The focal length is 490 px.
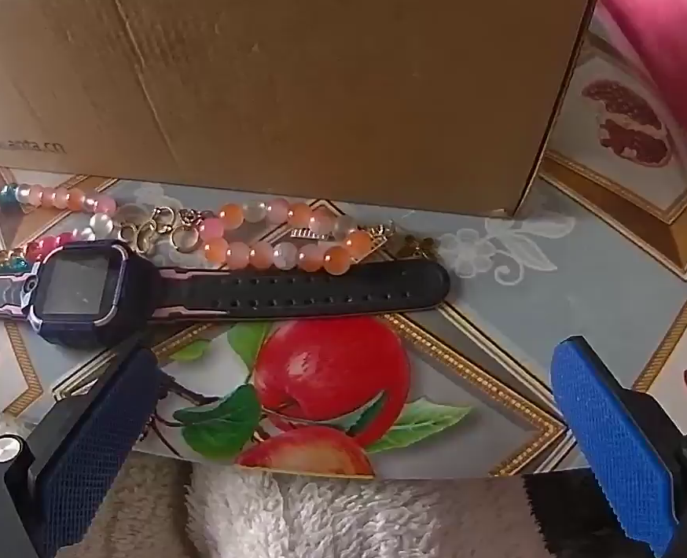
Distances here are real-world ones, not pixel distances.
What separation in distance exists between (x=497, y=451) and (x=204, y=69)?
0.499 feet

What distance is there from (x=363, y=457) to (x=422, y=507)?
0.025 meters

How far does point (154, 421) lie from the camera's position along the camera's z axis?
0.150 meters

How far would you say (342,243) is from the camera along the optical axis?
0.173 m

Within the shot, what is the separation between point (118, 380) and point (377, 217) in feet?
0.399

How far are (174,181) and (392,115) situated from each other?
10.5 centimetres

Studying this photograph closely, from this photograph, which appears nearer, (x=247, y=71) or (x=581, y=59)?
(x=247, y=71)

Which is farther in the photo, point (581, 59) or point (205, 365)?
point (581, 59)

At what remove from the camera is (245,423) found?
5.92 inches

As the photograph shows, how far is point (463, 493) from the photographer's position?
14.2 cm

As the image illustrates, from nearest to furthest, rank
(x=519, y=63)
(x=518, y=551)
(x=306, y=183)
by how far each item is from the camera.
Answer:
1. (x=519, y=63)
2. (x=518, y=551)
3. (x=306, y=183)

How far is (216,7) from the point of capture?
0.376 ft

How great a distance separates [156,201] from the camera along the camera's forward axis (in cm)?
19.7

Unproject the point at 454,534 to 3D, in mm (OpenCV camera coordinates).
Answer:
(34, 83, 137)

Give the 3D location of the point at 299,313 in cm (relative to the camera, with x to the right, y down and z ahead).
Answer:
(-1.5, 1.2, 16.5)

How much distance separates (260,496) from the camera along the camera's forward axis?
144 millimetres

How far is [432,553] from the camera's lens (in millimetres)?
132

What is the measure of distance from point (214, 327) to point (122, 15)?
0.109 m

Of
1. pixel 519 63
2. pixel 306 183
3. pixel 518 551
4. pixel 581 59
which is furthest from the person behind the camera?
pixel 581 59

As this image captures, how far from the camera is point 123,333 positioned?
0.156 m

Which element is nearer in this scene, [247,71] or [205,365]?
[247,71]

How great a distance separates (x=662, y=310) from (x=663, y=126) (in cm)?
11.3

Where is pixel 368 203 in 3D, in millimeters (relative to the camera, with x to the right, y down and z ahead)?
(10, -29, 187)
